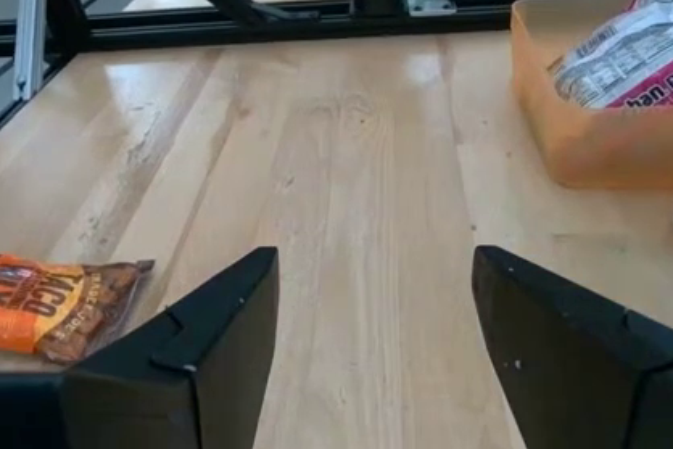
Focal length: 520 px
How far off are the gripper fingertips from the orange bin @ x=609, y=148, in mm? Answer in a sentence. Right now, the orange bin @ x=609, y=148 is 275 millimetres from the gripper tips.
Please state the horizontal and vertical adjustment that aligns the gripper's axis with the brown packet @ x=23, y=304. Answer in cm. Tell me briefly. Go 17.9 centimetres to the left and 11.2 centimetres down.
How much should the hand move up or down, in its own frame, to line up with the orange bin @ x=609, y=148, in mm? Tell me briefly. Move the gripper 42 millimetres down.
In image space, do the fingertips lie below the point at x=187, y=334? No.
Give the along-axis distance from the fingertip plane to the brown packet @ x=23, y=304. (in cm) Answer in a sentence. Counting only the direction the gripper points, the brown packet @ x=23, y=304 is ahead of the jaw tips by 14.7 centimetres.
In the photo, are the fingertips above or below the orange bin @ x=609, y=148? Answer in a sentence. In the photo, the fingertips are below the orange bin @ x=609, y=148.
